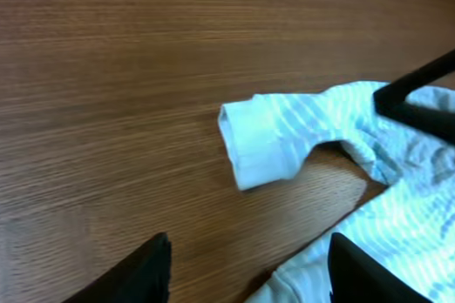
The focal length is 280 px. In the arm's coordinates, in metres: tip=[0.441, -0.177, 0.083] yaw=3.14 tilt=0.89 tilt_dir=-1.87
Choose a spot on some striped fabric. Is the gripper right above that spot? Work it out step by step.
Striped fabric: at (442, 229)
Spot straight below the gripper: (198, 251)
Gap right in the picture ≈ 0.218 m
Gap up in the picture ≈ 0.022 m
Picture right, in the arm's axes = (cos(yaw), sin(yaw)) = (cos(3.14), sin(3.14)) = (-1.000, 0.002)
Picture up, in the arm's axes = (-sin(yaw), cos(yaw)) = (-0.002, -1.000)
Move = gap right × picture right + gap up × picture up = 0.218 × (-1.000, 0.002) + 0.022 × (-0.002, -1.000) = (-0.218, -0.022) m
Goal = tip + move = (0.441, -0.177) + (-0.218, -0.022) = (0.223, -0.199) m
Distance to move = √((-0.218)² + (-0.022)²) = 0.219 m
Lined up (within 0.02 m)? 0.219 ≥ 0.02, so no
